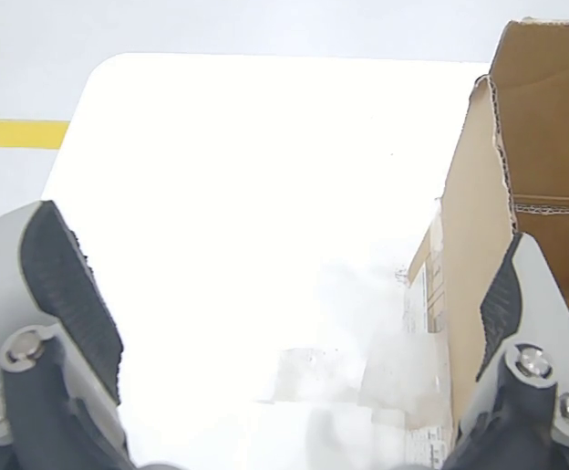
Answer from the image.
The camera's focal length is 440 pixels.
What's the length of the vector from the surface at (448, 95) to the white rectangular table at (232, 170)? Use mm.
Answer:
271 mm
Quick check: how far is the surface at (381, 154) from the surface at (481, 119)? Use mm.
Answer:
304 mm
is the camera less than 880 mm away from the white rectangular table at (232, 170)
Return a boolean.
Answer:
true
